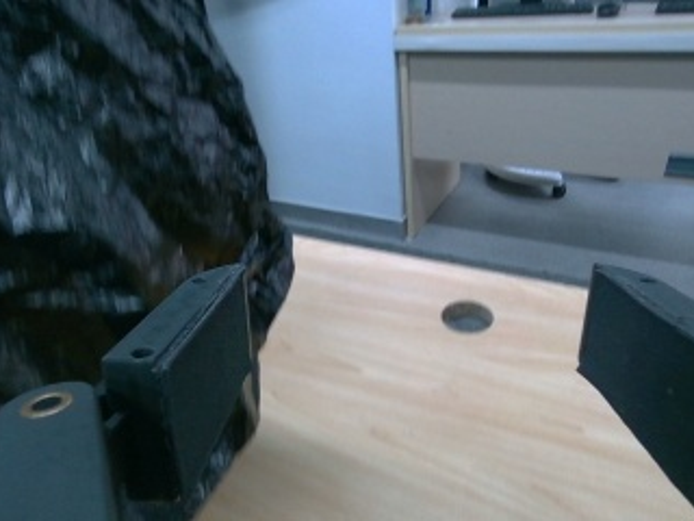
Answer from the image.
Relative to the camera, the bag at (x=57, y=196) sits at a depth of 16.6 centimetres.
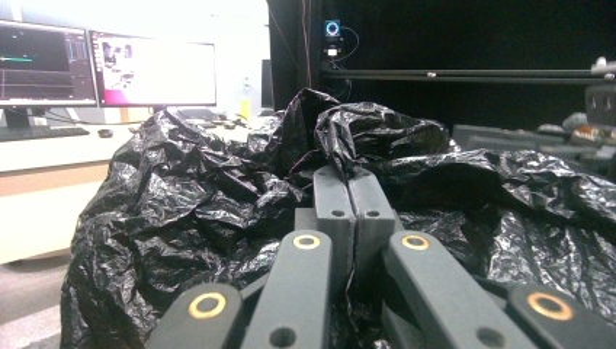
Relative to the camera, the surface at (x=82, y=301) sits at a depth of 9.5 centimetres.
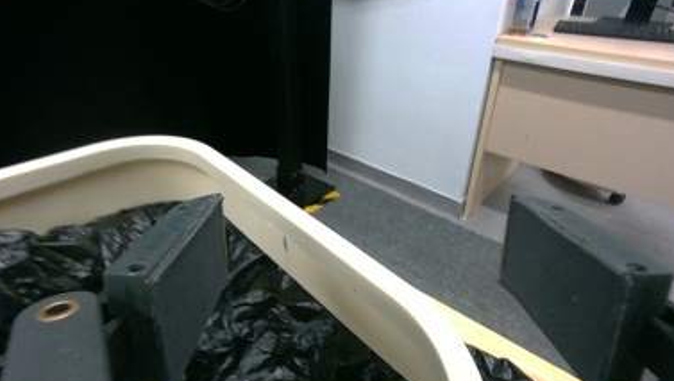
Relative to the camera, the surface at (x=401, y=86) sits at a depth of 160.4 centimetres.
